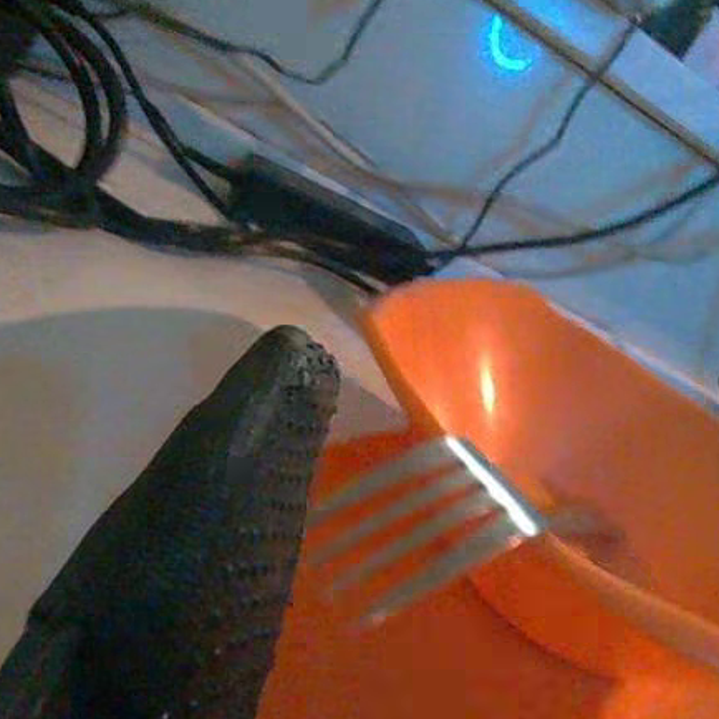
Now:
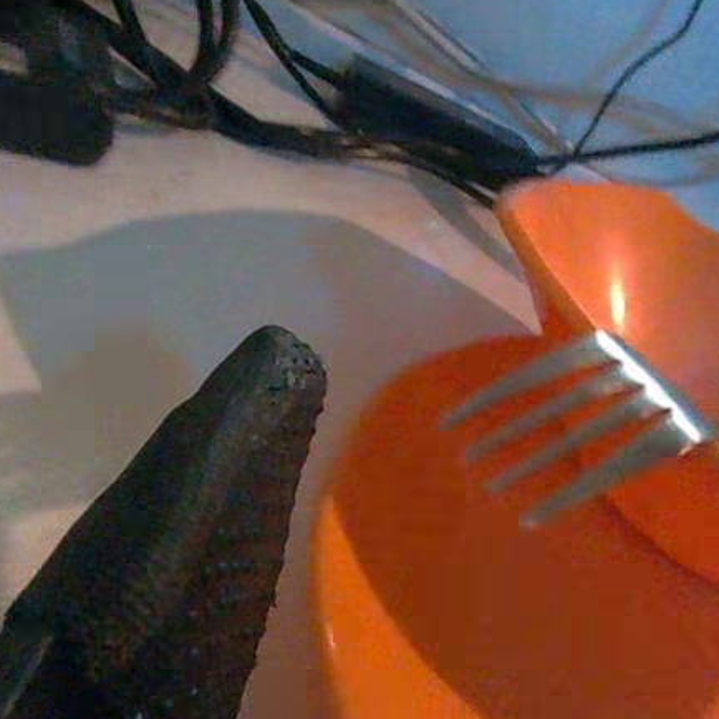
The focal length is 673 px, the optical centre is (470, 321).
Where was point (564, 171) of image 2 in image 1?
[451, 265]
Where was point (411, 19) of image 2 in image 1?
[305, 120]
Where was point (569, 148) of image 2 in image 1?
[457, 242]
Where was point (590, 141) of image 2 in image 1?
[477, 236]
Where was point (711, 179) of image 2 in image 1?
[588, 272]
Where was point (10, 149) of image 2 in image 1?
out of view
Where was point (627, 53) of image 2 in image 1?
[507, 158]
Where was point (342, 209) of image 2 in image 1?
[228, 305]
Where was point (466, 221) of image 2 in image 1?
[354, 313]
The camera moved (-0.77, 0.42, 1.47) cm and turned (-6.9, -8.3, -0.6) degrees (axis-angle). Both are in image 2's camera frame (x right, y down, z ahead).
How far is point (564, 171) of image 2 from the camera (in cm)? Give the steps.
Same point in image 1: (451, 265)
Lens distortion: small
Without the rotation = (451, 265) rotated by (6.9, 8.3, 0.6) degrees = (551, 182)
Parallax in x = 551 − 564 = -13 px
Pixels from centre = 551 − 470 = 81 px
Depth = (focal length × move right − pixels from centre × move ahead) / parallax = (673 × (-0.77) − 81 × 1.47) / (-13) = (-518.21 − 119.07) / (-13) = -637.28 / (-13) = 49.0 cm
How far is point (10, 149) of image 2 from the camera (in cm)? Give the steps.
Same point in image 1: out of view, so can't triangulate
Depth by eye ≈ 19.4 cm
